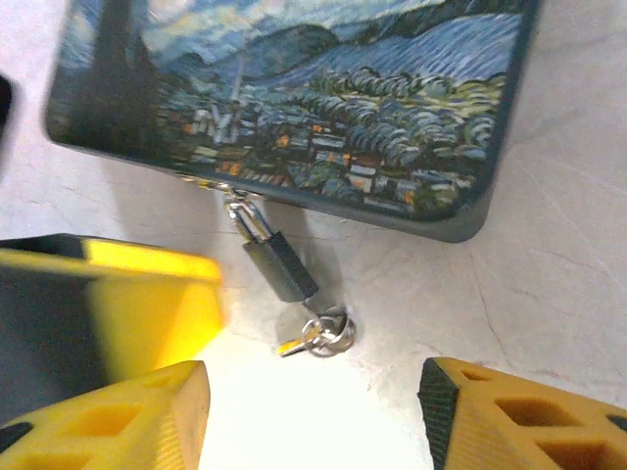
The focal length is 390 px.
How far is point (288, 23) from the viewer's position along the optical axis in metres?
0.109

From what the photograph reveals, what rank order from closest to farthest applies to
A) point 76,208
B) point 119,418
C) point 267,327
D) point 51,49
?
point 119,418, point 267,327, point 76,208, point 51,49

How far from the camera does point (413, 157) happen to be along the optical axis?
9.0 cm

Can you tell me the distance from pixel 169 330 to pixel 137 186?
16.2 centimetres

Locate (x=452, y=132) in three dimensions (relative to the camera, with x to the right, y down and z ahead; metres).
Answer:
(0.032, -0.023, 0.087)

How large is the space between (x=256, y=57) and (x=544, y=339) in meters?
0.136

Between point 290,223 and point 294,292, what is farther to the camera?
point 290,223

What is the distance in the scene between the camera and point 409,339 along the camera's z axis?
0.157m

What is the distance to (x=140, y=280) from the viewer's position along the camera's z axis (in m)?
0.096

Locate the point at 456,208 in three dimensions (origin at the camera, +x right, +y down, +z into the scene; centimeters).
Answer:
(3.2, -0.6, 8.5)

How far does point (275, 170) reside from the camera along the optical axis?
105mm

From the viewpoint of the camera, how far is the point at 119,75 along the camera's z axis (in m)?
0.139

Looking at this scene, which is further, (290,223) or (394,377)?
(290,223)

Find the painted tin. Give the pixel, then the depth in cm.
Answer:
[343,109], 9.9 cm

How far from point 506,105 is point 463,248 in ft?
0.260

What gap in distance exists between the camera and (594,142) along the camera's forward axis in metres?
0.137

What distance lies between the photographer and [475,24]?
0.087 m
